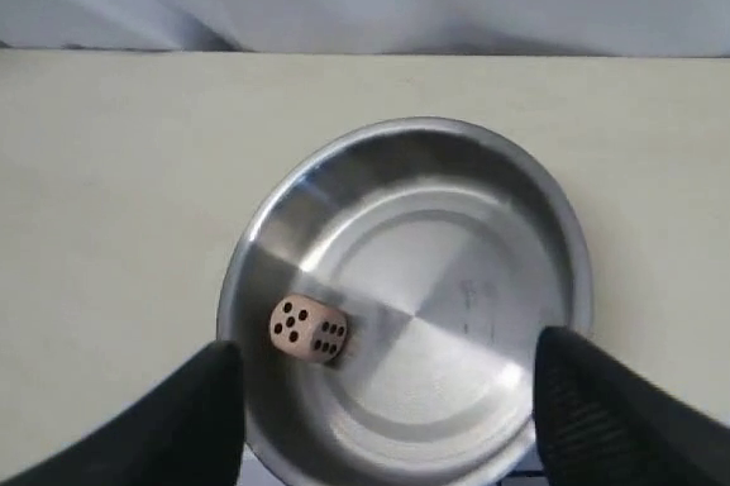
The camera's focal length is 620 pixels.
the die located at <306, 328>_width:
40 mm
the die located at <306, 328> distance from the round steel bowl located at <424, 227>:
82 mm
